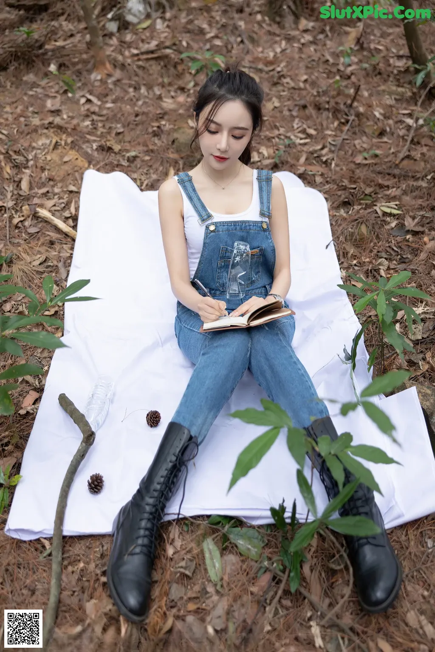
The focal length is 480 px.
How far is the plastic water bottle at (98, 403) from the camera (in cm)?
244.9
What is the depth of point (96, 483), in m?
2.13
